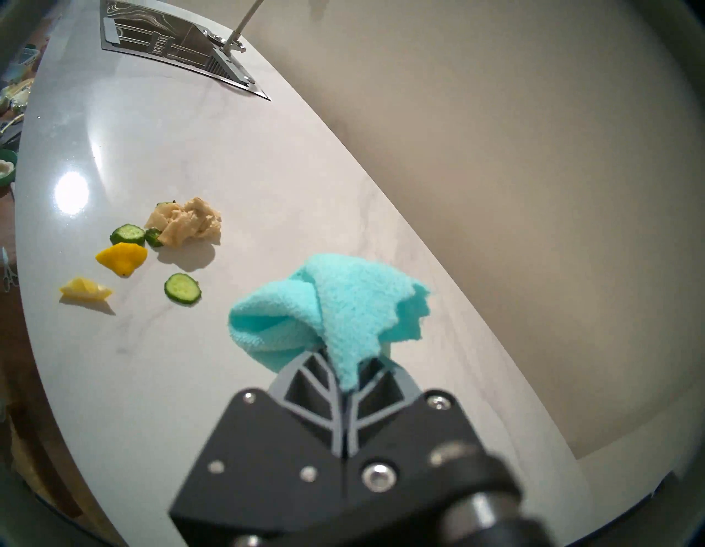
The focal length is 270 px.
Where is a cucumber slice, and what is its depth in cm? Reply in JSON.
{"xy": [182, 289], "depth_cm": 22.3}
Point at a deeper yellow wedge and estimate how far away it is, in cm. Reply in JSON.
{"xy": [123, 259], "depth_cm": 19.6}
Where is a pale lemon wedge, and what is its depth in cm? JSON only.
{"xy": [84, 289], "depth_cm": 16.0}
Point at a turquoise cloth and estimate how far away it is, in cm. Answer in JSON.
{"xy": [299, 319], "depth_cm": 10.9}
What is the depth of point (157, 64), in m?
0.422
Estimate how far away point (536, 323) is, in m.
0.857
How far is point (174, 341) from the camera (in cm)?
19.6
